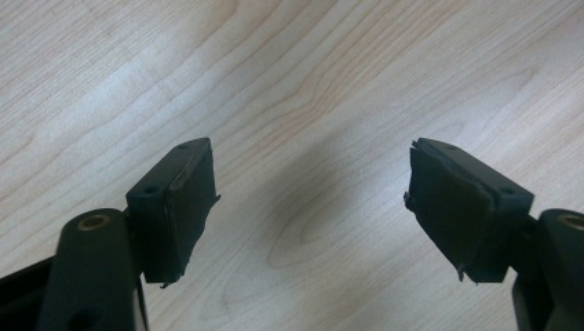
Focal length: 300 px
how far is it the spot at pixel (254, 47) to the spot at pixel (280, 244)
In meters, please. 0.104
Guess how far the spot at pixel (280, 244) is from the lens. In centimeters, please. 15.7
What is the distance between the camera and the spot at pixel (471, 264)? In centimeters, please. 7.8
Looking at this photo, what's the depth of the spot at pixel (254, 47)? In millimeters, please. 157
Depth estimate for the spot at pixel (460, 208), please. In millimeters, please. 81
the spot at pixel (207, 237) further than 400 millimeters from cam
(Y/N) N.
